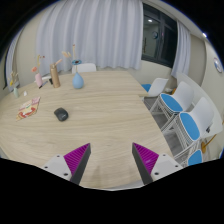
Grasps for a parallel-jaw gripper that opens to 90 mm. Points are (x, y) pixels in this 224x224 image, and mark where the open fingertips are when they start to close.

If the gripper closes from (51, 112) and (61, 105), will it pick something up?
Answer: No

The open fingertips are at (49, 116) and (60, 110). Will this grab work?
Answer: No

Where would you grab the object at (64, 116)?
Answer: [[55, 118], [66, 110]]

